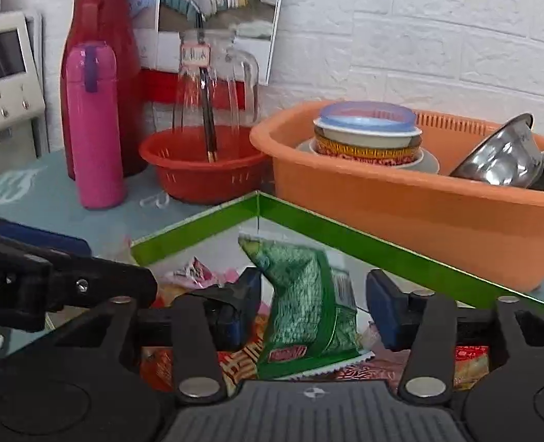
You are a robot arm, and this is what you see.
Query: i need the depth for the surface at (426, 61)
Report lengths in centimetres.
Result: Somewhere near 44.1 cm.
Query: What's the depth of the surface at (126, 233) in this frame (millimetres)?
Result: About 398 mm.
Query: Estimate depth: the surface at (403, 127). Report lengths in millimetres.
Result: About 334 mm.
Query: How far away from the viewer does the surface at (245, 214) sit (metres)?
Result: I'd estimate 0.329 m.
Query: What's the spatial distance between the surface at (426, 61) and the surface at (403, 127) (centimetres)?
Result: About 17.9 cm.
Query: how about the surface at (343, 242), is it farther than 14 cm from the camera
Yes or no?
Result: Yes
